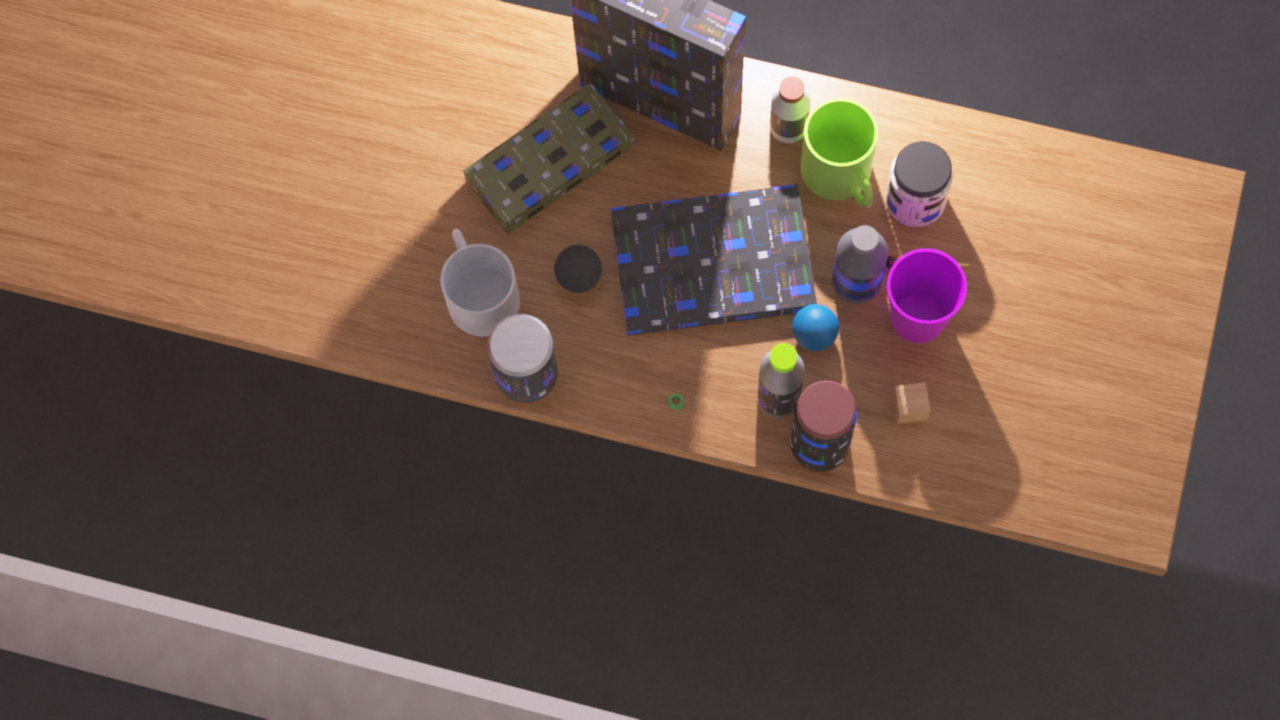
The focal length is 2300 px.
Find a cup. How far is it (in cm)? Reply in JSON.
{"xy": [924, 293], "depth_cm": 270.2}
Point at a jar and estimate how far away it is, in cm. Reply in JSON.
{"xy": [919, 184], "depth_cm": 264.2}
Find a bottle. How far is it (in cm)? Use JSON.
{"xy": [859, 265], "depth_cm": 260.6}
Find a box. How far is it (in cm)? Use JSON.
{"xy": [665, 61], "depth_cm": 260.9}
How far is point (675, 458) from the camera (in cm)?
331.4
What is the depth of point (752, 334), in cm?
270.0
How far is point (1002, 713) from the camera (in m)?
3.190
